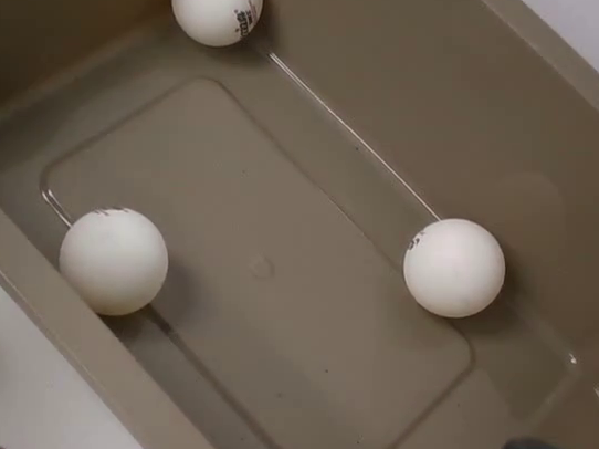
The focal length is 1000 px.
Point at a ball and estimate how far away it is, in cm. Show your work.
Pixel: (452, 269)
Opposite edges: (403, 268), (504, 268)
Size in the image = 504 - 403 = 101 px
True size ~ 3.9 cm
Distance from the camera = focal length * true size / size in the image = 1000 * 3.9 / 101 = 38.6 cm
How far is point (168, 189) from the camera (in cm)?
41.7
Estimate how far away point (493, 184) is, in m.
0.416
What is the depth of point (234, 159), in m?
0.433
